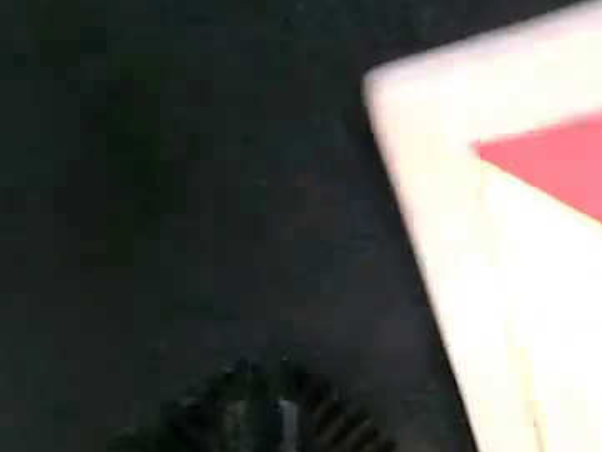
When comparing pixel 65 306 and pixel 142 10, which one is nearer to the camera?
pixel 142 10

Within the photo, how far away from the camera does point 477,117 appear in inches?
4.22

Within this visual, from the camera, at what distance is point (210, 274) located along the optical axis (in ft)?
0.431

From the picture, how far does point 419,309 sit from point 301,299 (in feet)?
0.068

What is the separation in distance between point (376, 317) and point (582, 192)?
0.134 ft

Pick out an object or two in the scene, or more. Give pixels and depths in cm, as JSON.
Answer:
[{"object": "tray", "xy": [441, 212], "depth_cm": 11.6}]

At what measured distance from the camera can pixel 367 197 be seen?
4.71 inches

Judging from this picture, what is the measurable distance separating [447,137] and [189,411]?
5.6cm

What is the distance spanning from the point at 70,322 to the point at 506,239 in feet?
0.264

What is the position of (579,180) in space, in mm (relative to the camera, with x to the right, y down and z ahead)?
(40, -6, 110)

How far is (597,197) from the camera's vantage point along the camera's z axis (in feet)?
0.367

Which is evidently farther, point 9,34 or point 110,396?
point 110,396

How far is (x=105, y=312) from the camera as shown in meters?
0.139

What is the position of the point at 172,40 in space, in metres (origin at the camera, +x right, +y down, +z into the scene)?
(-0.018, -0.026, 0.109)

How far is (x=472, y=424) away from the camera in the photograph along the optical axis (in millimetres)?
139

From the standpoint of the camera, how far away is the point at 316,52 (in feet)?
0.352

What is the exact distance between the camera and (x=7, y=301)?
0.461ft

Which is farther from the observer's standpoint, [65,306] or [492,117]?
[65,306]
